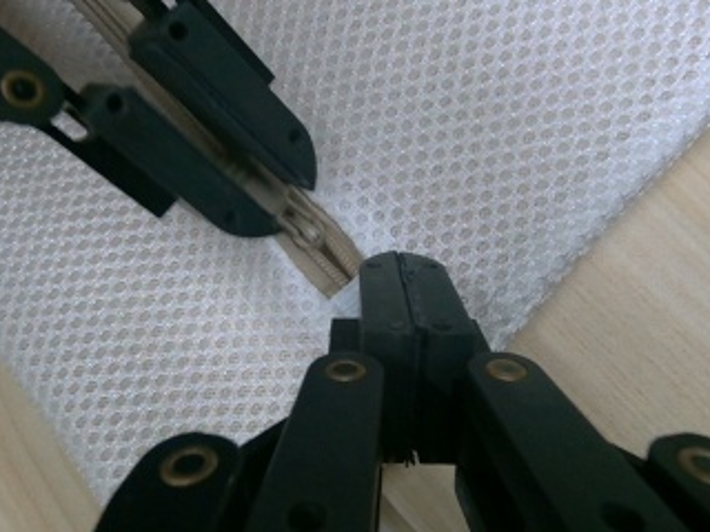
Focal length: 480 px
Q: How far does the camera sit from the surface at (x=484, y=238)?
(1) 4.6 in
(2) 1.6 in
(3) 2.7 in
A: 1
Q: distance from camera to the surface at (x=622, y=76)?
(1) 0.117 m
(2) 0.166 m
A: 1
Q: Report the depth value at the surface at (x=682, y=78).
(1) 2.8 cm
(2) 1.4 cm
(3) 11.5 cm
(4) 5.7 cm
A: 3
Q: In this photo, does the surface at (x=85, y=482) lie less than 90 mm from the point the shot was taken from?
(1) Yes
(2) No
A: 2
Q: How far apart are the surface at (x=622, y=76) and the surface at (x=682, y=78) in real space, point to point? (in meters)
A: 0.014 m
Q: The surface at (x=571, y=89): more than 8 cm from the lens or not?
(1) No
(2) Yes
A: 2
